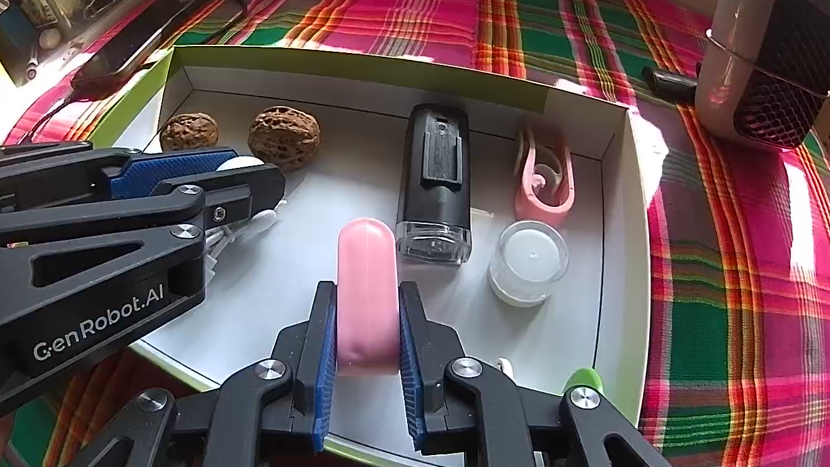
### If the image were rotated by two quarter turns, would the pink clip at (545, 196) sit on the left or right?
left

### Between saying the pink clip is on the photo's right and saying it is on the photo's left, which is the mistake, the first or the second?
the second

